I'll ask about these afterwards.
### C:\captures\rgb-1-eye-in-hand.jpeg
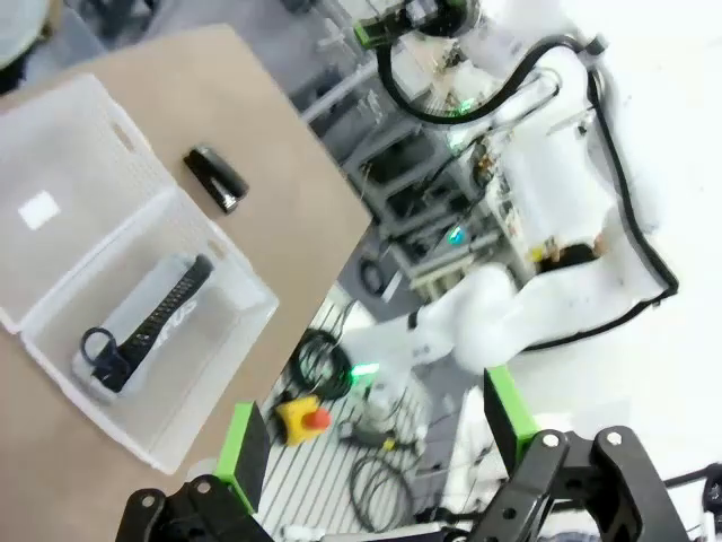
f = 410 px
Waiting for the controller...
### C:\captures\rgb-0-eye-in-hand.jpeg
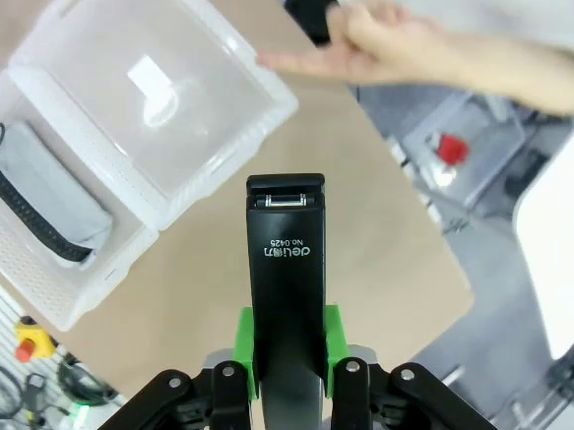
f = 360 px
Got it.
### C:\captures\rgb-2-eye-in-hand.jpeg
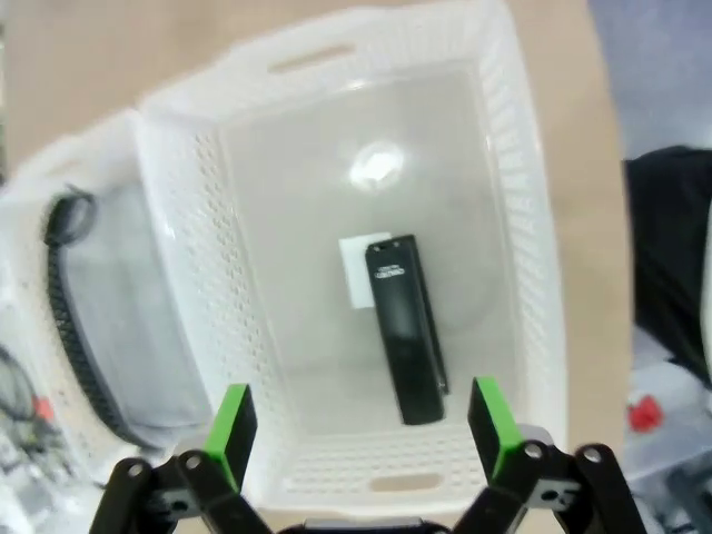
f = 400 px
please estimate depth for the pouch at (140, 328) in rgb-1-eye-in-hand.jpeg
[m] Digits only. 0.37
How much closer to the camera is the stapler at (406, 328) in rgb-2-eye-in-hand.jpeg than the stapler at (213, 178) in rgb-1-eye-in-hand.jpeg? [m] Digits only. 0.38
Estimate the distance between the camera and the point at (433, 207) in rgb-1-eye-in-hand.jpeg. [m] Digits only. 2.61
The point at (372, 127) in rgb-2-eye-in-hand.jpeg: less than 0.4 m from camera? yes
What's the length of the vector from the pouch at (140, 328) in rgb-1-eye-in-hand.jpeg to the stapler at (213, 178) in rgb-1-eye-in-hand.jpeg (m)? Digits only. 0.32
